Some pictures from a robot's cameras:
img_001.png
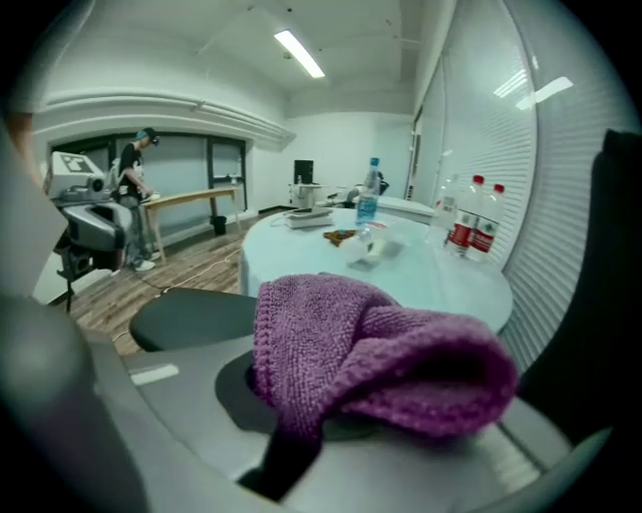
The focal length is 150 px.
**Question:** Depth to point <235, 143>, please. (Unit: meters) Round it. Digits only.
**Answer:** 2.8

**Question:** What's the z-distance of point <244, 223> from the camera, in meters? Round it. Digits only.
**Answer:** 3.1

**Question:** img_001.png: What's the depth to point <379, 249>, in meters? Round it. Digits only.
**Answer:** 0.3

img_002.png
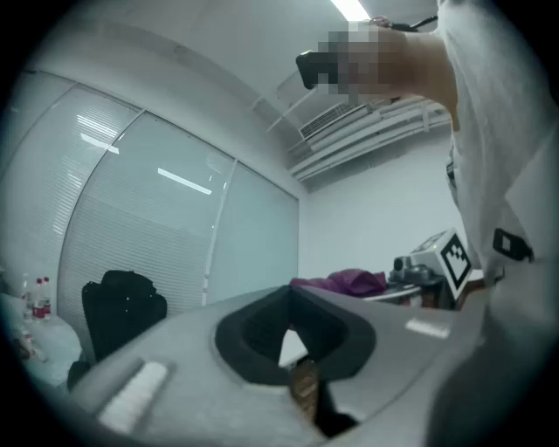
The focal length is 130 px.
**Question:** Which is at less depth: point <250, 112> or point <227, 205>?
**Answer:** point <227, 205>

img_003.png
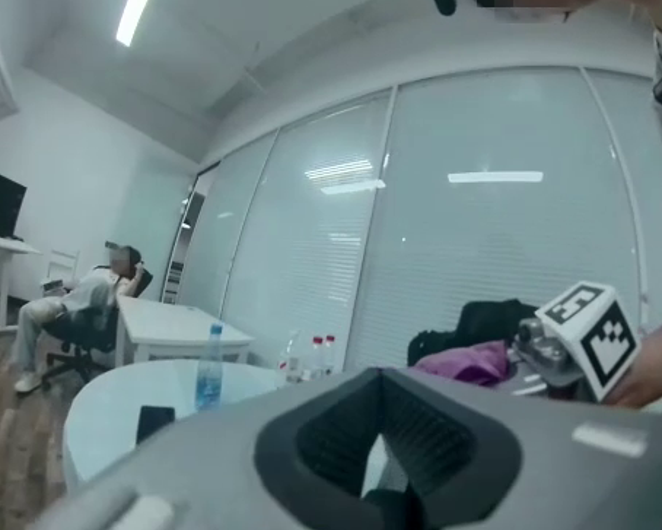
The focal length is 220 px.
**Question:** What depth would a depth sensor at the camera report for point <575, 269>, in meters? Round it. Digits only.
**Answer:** 0.5

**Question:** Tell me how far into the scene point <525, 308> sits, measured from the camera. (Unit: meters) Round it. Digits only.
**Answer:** 0.5

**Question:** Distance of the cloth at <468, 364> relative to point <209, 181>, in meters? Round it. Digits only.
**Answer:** 3.7

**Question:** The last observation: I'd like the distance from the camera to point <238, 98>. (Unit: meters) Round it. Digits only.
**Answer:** 2.8

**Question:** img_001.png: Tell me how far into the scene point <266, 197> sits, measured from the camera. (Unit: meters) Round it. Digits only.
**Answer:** 3.9

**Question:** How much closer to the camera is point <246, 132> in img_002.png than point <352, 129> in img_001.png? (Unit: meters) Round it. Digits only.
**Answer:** 1.3

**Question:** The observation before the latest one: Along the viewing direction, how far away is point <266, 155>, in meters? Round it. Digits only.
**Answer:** 1.8

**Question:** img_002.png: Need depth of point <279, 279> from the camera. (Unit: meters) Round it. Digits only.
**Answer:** 1.4

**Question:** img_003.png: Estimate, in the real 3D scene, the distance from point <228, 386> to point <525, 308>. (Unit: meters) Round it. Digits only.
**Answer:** 1.0

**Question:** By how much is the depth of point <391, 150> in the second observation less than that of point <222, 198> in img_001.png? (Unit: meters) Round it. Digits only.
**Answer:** 1.4

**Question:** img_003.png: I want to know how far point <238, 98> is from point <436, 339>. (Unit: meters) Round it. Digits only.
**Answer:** 4.0

